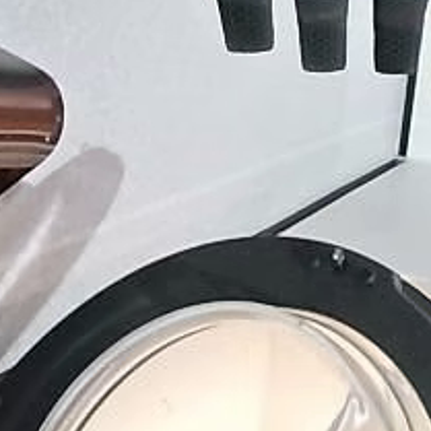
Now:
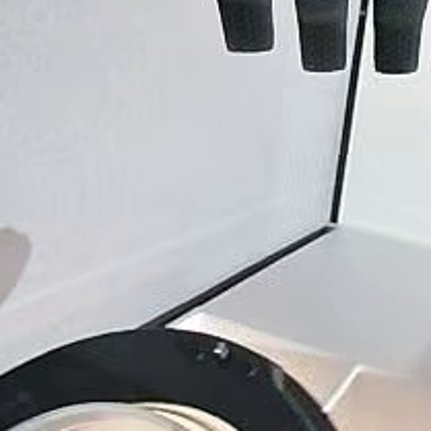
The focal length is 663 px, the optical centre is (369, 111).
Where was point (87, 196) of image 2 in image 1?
[173, 119]
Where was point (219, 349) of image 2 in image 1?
[336, 255]
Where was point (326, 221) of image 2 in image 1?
[395, 154]
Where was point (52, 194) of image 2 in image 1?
[140, 116]
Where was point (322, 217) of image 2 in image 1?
[391, 151]
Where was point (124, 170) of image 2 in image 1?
[207, 93]
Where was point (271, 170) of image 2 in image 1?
[344, 98]
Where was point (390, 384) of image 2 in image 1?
out of view
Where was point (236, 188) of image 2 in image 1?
[311, 116]
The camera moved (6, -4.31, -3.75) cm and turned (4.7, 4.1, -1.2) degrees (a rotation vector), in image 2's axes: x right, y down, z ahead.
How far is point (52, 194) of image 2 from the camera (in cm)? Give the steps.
In image 1: (140, 116)
Lens distortion: small
Corrected for the turn = (140, 116) rotated by (-4.7, -4.1, 1.2) degrees = (84, 166)
Parallax in x = 84 - 52 = 32 px
Pixels from centre = 84 - 369 = -285 px
Depth = (focal length * move right - pixels from centre * move ahead) / parallax = (663 * 6 - (-285) * (-3.75)) / 32 = (3978 - 1068.75) / 32 = 2909.25 / 32 = 90.9 cm
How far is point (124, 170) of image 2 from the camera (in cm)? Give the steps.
In image 1: (207, 93)
Lens distortion: small
Corrected for the turn = (207, 93) rotated by (-4.7, -4.1, 1.2) degrees = (155, 144)
Parallax in x = 155 - 124 = 31 px
Pixels from centre = 155 - 369 = -214 px
Depth = (focal length * move right - pixels from centre * move ahead) / parallax = (663 * 6 - (-214) * (-3.75)) / 31 = (3978 - 802.5) / 31 = 3175.5 / 31 = 102.4 cm
